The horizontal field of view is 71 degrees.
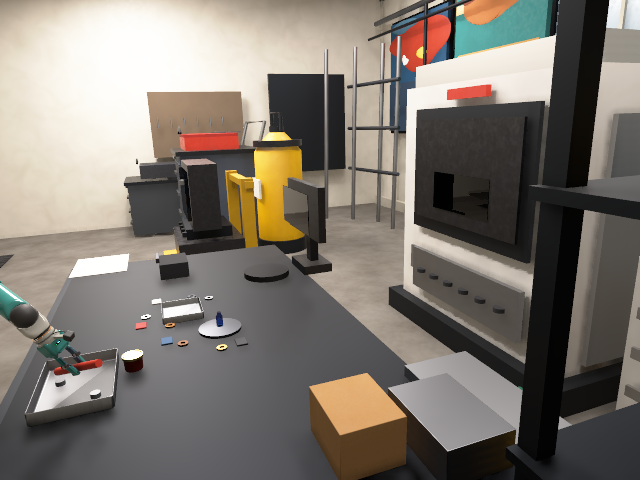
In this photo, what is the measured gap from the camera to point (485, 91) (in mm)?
2808

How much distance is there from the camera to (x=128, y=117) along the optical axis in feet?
25.322

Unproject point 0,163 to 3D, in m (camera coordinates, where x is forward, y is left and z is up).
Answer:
(7.221, 5.131, 1.229)

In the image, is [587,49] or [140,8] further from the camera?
[140,8]

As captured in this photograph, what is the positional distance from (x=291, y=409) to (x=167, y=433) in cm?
36.2

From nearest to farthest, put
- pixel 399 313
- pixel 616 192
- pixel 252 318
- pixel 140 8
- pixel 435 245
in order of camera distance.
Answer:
pixel 616 192 → pixel 252 318 → pixel 435 245 → pixel 399 313 → pixel 140 8

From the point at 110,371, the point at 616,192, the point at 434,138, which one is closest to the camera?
the point at 616,192

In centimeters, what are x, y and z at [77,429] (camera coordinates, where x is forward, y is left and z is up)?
(131.2, 70.8, -55.3)

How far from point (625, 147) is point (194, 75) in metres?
7.169

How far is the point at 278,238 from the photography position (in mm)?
6051

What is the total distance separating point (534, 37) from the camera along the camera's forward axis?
5.249m

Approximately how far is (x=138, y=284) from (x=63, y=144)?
619.3 centimetres

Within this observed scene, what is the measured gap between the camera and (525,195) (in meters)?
2.628

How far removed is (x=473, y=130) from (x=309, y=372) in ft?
6.846

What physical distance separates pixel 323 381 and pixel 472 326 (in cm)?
211.0

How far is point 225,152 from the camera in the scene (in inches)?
246.73

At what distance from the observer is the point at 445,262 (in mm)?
3429

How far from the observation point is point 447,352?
3.383 meters

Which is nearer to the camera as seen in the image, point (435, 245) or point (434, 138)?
point (434, 138)

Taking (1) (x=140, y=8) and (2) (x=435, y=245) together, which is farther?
(1) (x=140, y=8)

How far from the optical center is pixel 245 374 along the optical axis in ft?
5.172

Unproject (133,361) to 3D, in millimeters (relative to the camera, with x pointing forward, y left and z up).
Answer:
(1599, 663, -432)

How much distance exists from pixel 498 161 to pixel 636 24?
288.8cm
